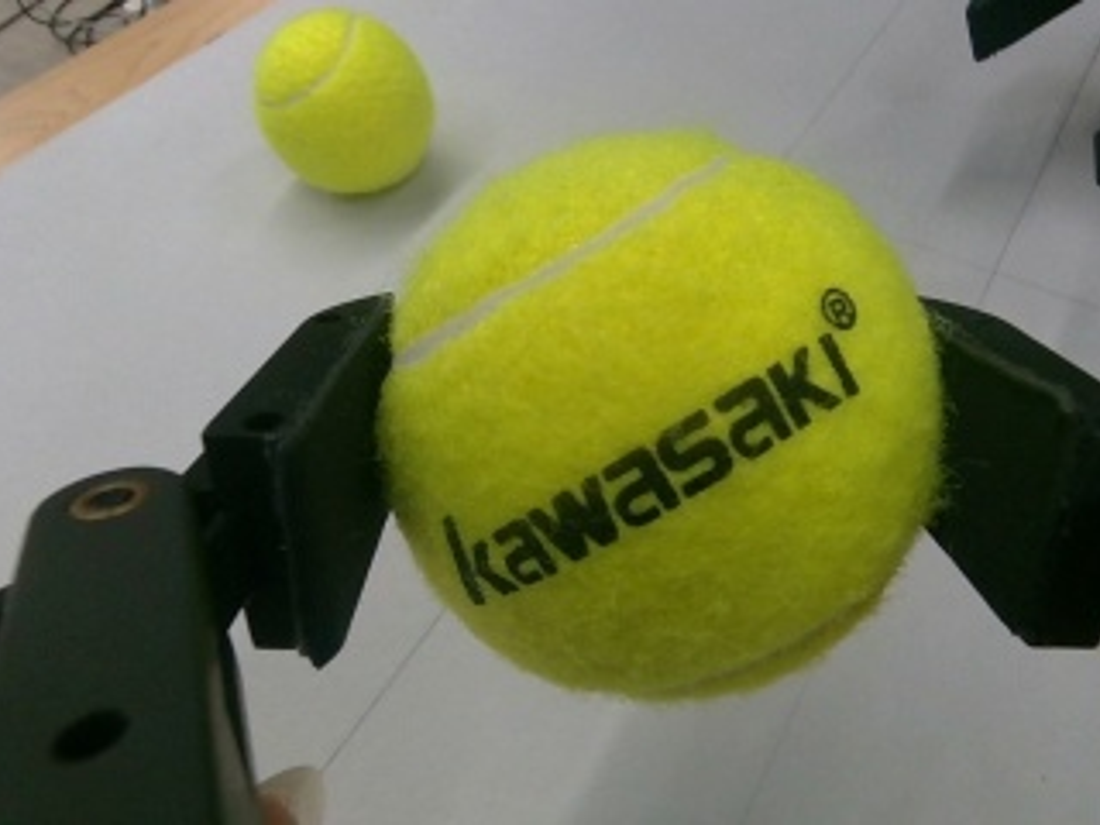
Question: How wide should I open the fingers to get around the fuzzy yellow tennis ball at 661,403 (cm)?
Answer: Approx. 5.3 cm

Question: Give the depth of the fuzzy yellow tennis ball at 661,403 relative to the camera. [cm]
Answer: Approx. 5.7 cm

